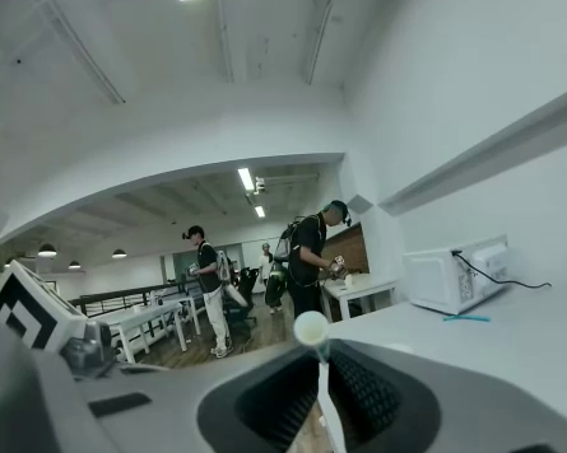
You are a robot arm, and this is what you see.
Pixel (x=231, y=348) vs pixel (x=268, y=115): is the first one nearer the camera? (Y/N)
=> N
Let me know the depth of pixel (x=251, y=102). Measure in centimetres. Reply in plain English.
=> Pixel (x=251, y=102) sits 204 centimetres from the camera.
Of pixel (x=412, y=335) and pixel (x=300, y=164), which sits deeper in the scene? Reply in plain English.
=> Of pixel (x=412, y=335) and pixel (x=300, y=164), the more remote from the camera is pixel (x=300, y=164).
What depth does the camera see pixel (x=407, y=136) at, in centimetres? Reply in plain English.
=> Pixel (x=407, y=136) sits 118 centimetres from the camera.
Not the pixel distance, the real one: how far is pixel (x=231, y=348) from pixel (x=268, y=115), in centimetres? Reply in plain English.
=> The distance of pixel (x=231, y=348) from pixel (x=268, y=115) is about 296 centimetres.
